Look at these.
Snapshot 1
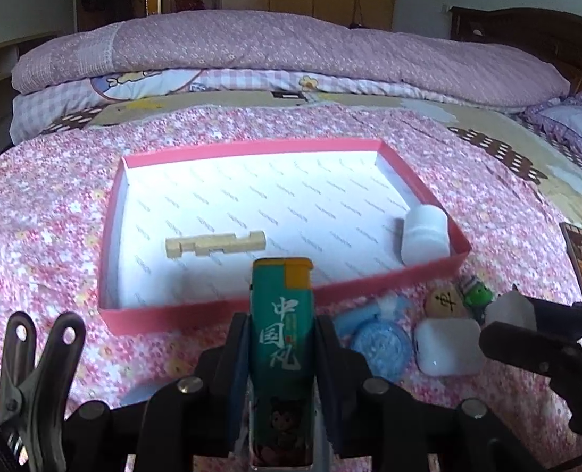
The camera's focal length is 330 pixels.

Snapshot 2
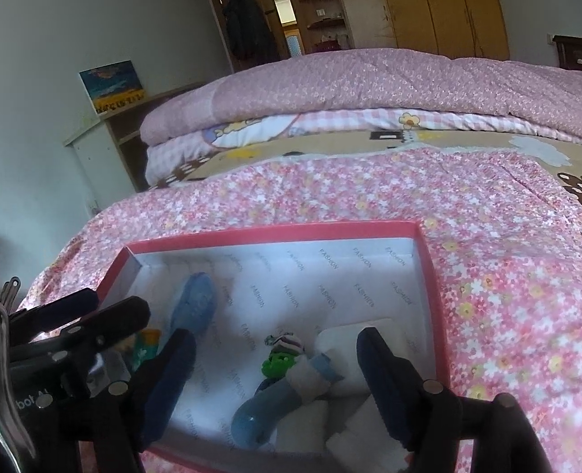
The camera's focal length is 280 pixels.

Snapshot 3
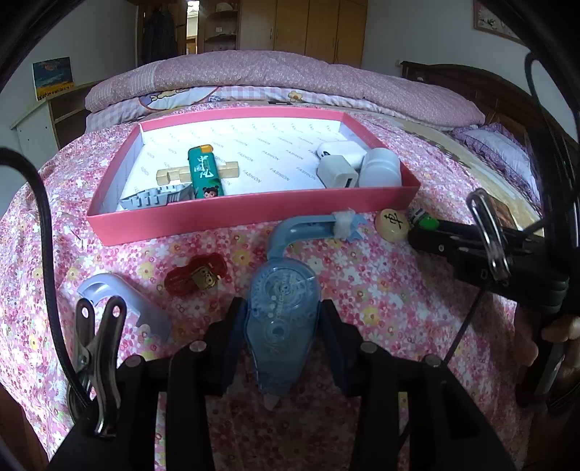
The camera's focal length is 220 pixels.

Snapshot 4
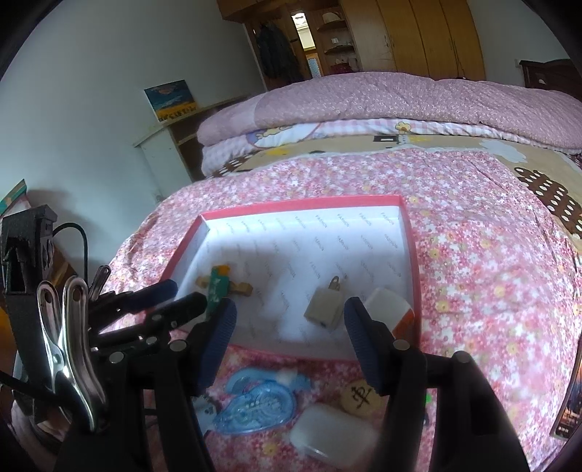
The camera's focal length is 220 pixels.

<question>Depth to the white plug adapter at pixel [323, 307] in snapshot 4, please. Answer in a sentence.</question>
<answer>The white plug adapter at pixel [323, 307] in snapshot 4 appears at a camera distance of 17.5 cm.</answer>
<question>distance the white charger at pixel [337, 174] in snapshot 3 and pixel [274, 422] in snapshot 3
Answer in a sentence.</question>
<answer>Pixel [274, 422] in snapshot 3 lies at a distance from the white charger at pixel [337, 174] in snapshot 3 of about 18.3 cm.</answer>
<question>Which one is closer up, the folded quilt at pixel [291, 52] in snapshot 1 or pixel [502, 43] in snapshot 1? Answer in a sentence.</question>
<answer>Checking the folded quilt at pixel [291, 52] in snapshot 1 against pixel [502, 43] in snapshot 1, the one with less depth is the folded quilt at pixel [291, 52] in snapshot 1.</answer>
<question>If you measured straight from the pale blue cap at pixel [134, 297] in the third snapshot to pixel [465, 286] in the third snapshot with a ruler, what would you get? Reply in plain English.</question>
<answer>Straight-line distance, the pale blue cap at pixel [134, 297] in the third snapshot to pixel [465, 286] in the third snapshot: 25.8 cm.</answer>
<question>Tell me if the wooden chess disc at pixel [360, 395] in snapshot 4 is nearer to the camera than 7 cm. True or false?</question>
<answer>false</answer>
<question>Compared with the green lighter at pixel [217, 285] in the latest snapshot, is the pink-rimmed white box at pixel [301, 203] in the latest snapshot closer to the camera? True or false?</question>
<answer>false</answer>
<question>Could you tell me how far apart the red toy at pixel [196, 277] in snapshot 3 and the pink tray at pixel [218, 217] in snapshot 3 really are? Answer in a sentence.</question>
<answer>The distance separating the red toy at pixel [196, 277] in snapshot 3 and the pink tray at pixel [218, 217] in snapshot 3 is roughly 4.5 cm.</answer>
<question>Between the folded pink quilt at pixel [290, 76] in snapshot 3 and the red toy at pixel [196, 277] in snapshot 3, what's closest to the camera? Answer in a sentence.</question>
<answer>Between the folded pink quilt at pixel [290, 76] in snapshot 3 and the red toy at pixel [196, 277] in snapshot 3, the lens is nearest to the red toy.</answer>
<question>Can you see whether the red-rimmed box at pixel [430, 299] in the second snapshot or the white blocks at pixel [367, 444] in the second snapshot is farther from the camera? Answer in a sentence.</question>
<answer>When the red-rimmed box at pixel [430, 299] in the second snapshot and the white blocks at pixel [367, 444] in the second snapshot are compared by camera distance, the farther is the red-rimmed box.</answer>
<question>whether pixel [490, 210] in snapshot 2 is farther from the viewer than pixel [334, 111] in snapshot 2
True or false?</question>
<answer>false</answer>
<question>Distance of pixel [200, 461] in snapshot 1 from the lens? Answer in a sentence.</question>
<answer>The picture puts pixel [200, 461] in snapshot 1 at a depth of 14.3 cm.</answer>
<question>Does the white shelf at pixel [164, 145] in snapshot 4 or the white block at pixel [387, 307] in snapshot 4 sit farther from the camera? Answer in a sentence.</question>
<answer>From the camera's viewpoint, the farther of the white shelf at pixel [164, 145] in snapshot 4 and the white block at pixel [387, 307] in snapshot 4 is the white shelf.</answer>
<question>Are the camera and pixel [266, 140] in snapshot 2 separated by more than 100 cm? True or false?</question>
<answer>false</answer>
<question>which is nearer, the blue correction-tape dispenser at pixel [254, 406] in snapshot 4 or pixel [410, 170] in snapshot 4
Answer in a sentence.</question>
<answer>The nearer to the camera, of the blue correction-tape dispenser at pixel [254, 406] in snapshot 4 and pixel [410, 170] in snapshot 4, is the blue correction-tape dispenser at pixel [254, 406] in snapshot 4.</answer>
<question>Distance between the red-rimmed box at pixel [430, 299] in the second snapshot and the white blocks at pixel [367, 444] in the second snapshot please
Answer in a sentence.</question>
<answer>The red-rimmed box at pixel [430, 299] in the second snapshot and the white blocks at pixel [367, 444] in the second snapshot sit about 9.7 cm from each other.</answer>
